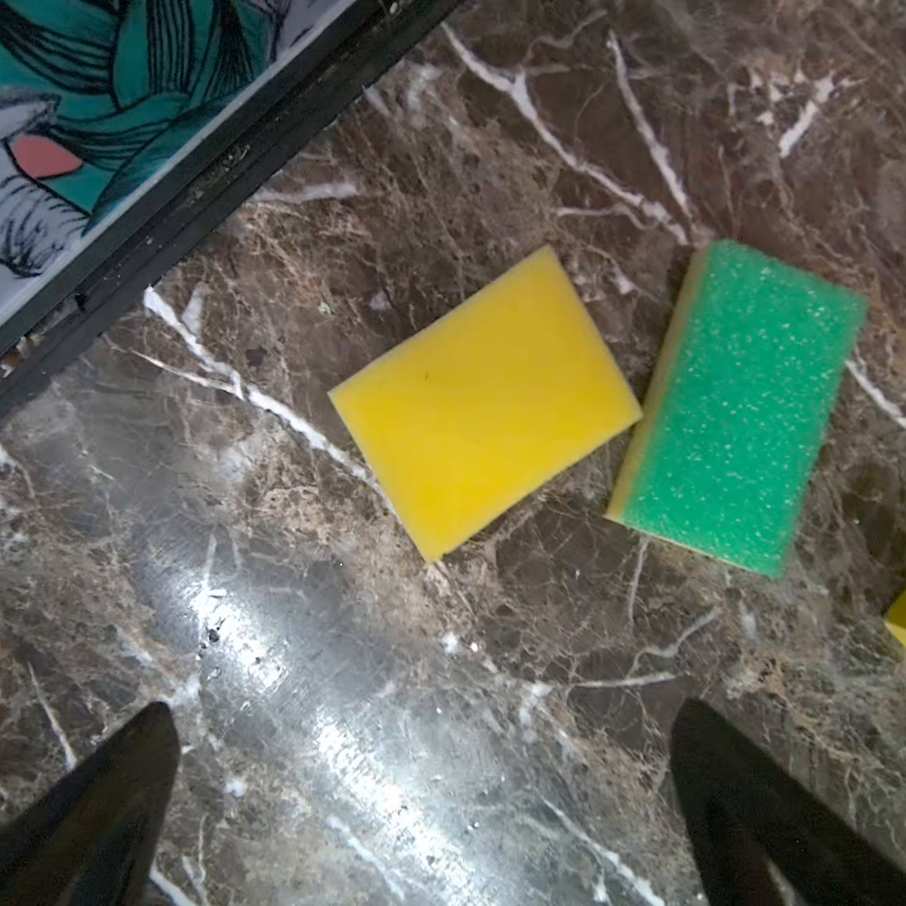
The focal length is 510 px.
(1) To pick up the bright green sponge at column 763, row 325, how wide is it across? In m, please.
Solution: Something like 0.072m.
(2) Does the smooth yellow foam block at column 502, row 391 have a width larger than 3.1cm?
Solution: yes
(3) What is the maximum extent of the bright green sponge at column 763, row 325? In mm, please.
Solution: That's around 113mm.
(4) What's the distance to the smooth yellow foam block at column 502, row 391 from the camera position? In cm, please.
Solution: Approximately 18.9cm.
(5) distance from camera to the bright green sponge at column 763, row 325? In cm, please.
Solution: 20.5cm, roughly.
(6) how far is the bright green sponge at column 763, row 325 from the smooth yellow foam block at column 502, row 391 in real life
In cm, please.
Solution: roughly 11.2cm
